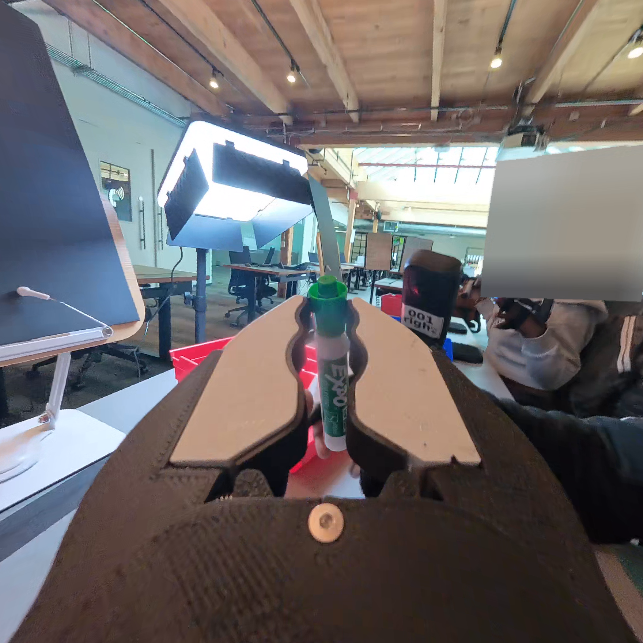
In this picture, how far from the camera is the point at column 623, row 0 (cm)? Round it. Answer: 251
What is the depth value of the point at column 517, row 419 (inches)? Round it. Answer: 13
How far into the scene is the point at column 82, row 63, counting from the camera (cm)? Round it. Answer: 361
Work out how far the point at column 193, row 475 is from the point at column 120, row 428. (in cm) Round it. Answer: 50
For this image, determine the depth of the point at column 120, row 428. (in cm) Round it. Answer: 46
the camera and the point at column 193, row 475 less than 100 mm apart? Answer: yes
